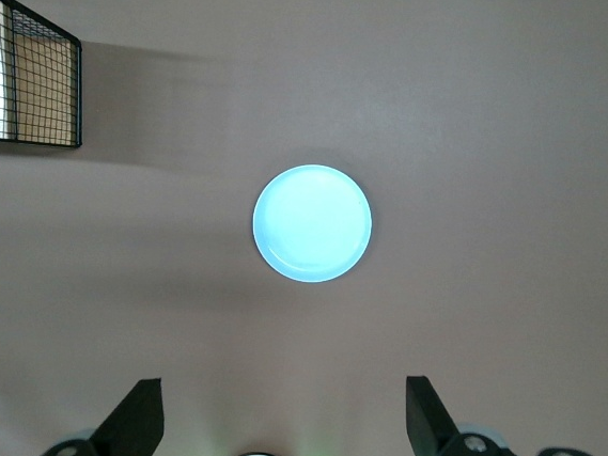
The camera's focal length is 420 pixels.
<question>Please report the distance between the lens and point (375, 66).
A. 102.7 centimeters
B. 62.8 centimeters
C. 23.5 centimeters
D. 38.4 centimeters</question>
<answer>B</answer>
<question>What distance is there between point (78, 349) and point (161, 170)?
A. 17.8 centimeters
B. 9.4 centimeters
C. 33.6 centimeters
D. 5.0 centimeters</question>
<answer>C</answer>
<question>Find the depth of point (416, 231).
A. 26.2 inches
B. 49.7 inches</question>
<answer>A</answer>
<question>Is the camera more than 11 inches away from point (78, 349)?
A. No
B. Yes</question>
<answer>B</answer>
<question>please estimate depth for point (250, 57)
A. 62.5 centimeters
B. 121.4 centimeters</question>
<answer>A</answer>
